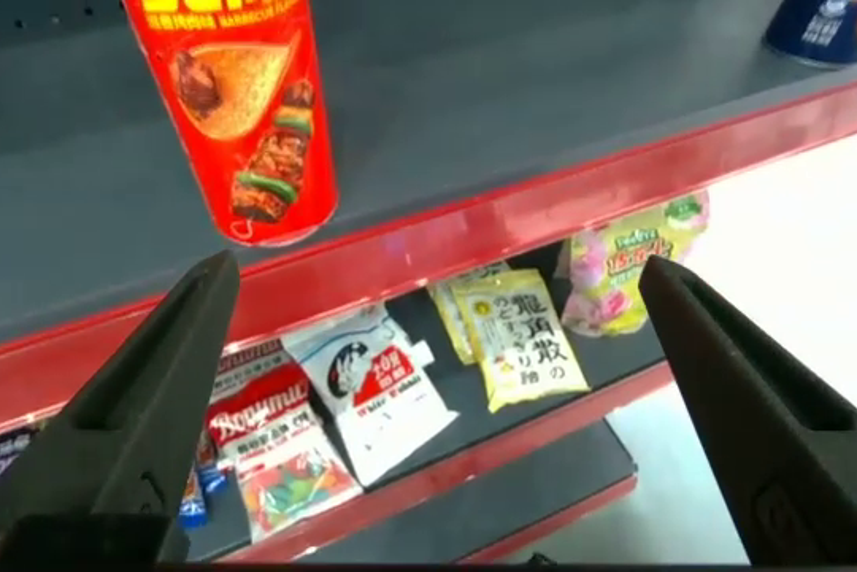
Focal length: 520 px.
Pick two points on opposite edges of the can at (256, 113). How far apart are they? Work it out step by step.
Actual span: about 5.9 cm
Edge pixels: (177, 127), (323, 102)
Apparent span = sqrt((323 - 177)^2 + (127 - 102)^2) = 148 px
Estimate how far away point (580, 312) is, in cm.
69.5
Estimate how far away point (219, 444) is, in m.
0.591
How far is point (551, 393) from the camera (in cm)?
65.3
